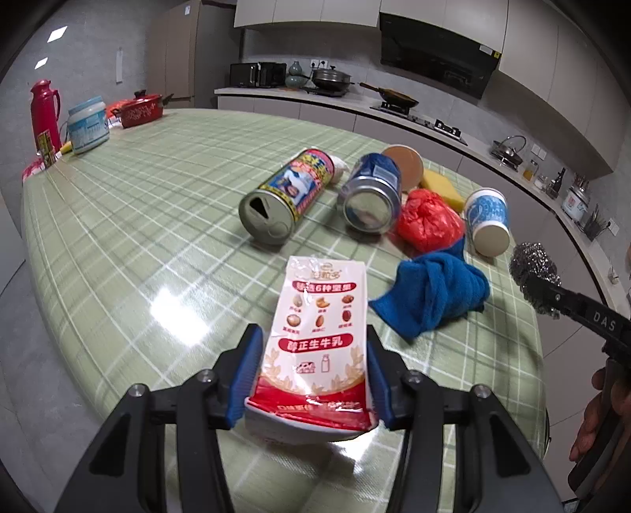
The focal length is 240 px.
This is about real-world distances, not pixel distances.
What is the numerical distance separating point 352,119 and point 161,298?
1.696 m

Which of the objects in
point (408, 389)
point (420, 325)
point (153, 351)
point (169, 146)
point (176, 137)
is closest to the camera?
point (408, 389)

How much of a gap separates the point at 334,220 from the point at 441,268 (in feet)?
0.423

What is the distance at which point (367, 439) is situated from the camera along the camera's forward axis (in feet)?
0.362

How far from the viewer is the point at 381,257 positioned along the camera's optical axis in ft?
0.729

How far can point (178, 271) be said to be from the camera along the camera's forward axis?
179 millimetres

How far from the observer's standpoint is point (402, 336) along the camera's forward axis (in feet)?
0.539

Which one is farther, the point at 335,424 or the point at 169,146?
the point at 169,146

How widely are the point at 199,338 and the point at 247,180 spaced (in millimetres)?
221

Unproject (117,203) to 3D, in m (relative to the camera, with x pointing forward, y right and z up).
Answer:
(0.236, -0.253, 0.086)

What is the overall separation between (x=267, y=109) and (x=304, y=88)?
362 millimetres

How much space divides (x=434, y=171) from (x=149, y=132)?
72.0 cm

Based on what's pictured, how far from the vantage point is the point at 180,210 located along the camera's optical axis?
236 millimetres

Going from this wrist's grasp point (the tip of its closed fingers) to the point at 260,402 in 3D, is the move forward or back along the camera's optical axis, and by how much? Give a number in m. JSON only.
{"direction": "back", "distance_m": 0.052}

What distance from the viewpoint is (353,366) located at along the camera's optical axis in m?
0.092

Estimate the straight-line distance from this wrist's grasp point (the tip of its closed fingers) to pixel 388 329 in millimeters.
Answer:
72

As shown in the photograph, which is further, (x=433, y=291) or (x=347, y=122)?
(x=347, y=122)

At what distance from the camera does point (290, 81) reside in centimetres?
166.7

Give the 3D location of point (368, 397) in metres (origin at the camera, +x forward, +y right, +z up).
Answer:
(0.082, 0.024, -0.051)

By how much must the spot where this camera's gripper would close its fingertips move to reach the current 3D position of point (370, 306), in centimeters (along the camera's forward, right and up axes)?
(5.1, 4.9, 0.5)

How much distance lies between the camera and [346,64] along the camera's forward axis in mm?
1526

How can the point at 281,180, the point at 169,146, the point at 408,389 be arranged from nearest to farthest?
the point at 408,389
the point at 281,180
the point at 169,146

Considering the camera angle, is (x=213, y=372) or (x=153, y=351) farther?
(x=153, y=351)

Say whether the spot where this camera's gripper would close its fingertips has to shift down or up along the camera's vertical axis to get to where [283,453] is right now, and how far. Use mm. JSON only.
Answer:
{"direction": "down", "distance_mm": 65}

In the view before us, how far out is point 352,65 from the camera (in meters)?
1.514

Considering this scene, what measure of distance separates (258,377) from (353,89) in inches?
92.13

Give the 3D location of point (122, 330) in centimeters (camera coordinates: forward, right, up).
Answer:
(13.2, -13.5, -4.5)
